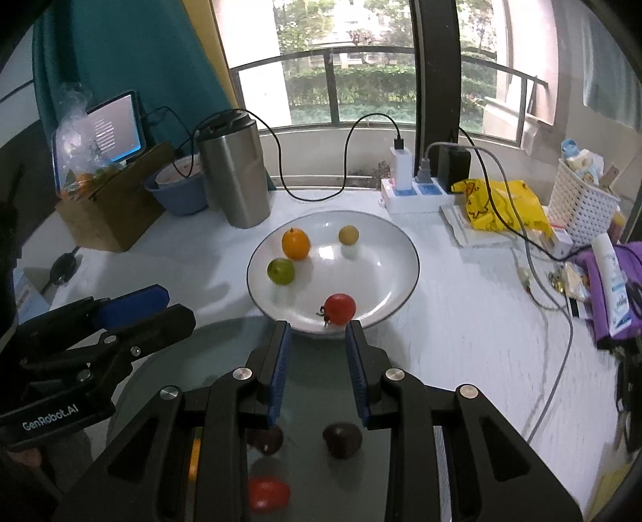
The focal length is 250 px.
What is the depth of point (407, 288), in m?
0.214
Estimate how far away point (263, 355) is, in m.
0.093
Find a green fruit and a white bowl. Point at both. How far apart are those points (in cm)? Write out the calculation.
Green fruit: pixel (279, 269), depth ≈ 24.9 cm
White bowl: pixel (377, 270), depth ≈ 26.2 cm
Offset in the image plane ≈ 10.3 cm
Depth offset = 26.2 - 24.9 = 1.3 cm
Total distance = sqrt(offset in the image plane^2 + depth offset^2) = sqrt(10.3^2 + 1.3^2) = 10.4 cm
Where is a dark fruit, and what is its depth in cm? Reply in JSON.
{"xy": [342, 437], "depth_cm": 13.0}
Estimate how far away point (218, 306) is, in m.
0.257
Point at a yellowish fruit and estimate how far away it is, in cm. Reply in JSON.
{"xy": [348, 234], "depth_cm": 28.8}
